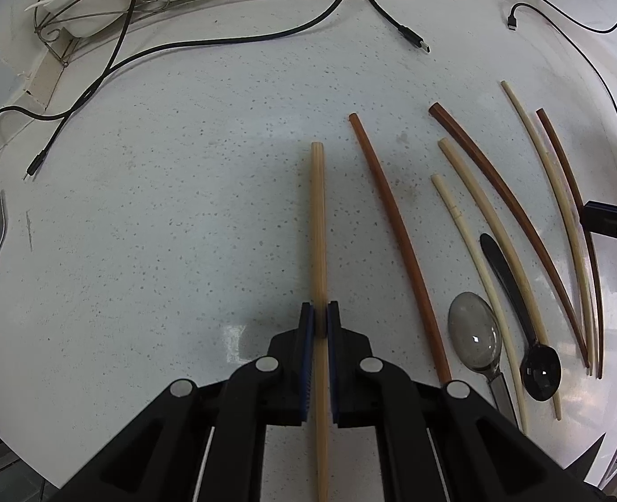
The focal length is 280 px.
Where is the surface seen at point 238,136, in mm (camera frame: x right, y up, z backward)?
(-40, 65, -144)

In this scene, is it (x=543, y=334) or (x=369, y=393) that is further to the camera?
(x=543, y=334)

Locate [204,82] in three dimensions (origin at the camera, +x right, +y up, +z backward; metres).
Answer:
(-0.070, 0.110, -0.147)

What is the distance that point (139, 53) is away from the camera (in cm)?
13.8

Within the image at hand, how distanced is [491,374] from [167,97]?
0.905ft

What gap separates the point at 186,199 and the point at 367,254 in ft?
0.337

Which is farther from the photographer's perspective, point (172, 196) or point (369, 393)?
point (172, 196)

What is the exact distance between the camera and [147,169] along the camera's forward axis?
0.142m

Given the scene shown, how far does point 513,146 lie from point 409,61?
96 mm

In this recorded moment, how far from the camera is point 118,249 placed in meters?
0.138

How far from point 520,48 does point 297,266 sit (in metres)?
0.293

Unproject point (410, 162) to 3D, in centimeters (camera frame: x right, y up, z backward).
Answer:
(5.8, 5.1, -14.4)

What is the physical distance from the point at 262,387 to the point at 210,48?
0.209 m

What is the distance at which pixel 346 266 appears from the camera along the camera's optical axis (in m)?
0.138

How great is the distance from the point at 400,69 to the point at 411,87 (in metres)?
0.017

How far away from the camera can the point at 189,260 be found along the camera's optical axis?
0.452 ft

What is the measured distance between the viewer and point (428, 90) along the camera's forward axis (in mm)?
147

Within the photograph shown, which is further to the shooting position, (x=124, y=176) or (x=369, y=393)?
(x=124, y=176)

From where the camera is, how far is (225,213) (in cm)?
14.0

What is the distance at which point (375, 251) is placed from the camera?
0.139 metres

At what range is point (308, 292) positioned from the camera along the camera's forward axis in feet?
0.451
